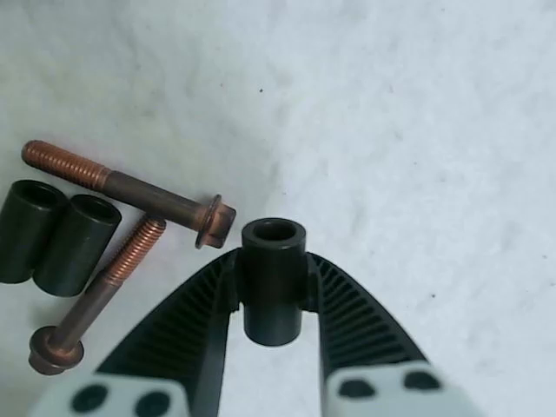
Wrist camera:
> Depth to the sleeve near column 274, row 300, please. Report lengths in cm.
11.8
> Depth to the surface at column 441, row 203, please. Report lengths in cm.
15.0
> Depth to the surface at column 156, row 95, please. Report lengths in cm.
13.4
